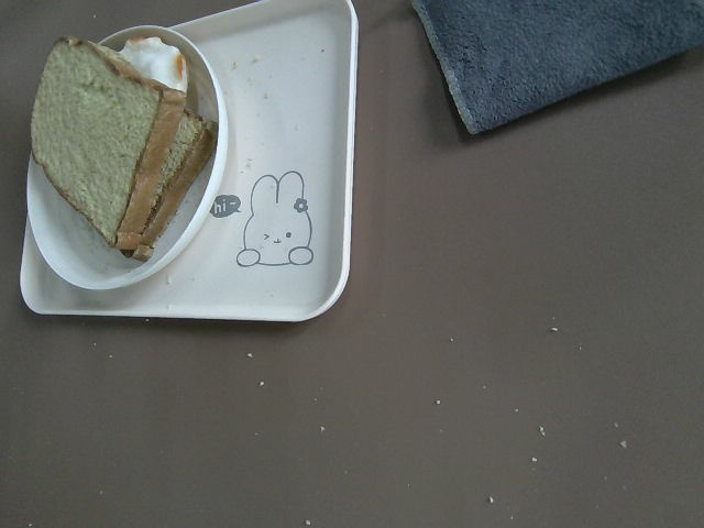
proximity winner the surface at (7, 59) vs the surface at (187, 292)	The surface at (187, 292)
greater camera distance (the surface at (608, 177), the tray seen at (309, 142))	The tray seen at (309, 142)
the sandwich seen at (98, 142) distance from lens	354 millimetres
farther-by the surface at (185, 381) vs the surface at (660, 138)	106 millimetres
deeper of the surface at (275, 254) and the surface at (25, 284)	The surface at (25, 284)
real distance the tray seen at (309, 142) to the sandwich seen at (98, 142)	150 millimetres
